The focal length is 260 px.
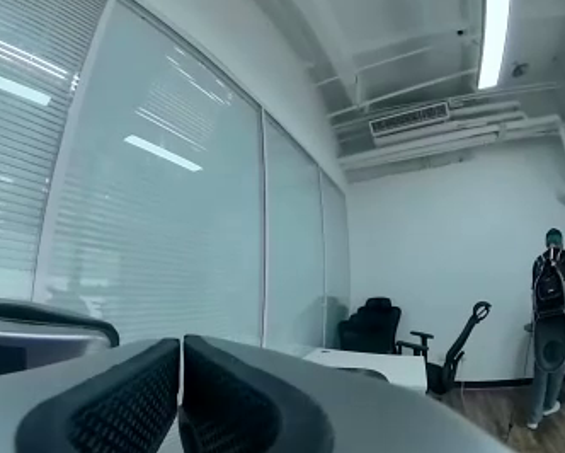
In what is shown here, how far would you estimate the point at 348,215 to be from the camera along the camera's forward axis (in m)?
3.94

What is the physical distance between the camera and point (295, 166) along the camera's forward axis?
2206 mm

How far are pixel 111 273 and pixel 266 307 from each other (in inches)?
40.51

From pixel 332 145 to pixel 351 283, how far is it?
73.81 inches

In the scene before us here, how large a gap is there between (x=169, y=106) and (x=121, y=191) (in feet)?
1.61

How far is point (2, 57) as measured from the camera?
364 mm

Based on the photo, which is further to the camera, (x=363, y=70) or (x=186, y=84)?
(x=363, y=70)

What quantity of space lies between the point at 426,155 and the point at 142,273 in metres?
3.98

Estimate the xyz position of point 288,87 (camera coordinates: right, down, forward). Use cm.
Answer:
(11.9, -131.8, 235.2)

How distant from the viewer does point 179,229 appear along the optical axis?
0.99 metres

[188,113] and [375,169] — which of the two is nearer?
[188,113]

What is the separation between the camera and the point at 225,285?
4.081 feet

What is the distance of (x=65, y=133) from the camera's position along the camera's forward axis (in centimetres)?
57.1

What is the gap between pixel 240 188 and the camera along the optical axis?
4.740ft

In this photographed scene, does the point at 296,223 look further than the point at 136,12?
Yes

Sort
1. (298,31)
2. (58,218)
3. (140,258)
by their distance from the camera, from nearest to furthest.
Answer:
(58,218)
(140,258)
(298,31)

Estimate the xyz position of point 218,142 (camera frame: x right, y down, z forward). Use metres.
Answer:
(-0.322, -0.452, 1.301)

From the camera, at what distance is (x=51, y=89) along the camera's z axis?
1.716 feet

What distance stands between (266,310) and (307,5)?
9.100 ft

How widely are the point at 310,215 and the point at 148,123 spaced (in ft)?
5.65

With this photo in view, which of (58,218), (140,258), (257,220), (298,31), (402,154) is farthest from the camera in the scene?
(402,154)

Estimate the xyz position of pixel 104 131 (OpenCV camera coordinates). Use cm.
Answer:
(-59.2, -33.3, 70.0)

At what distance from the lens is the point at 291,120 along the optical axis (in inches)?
89.36
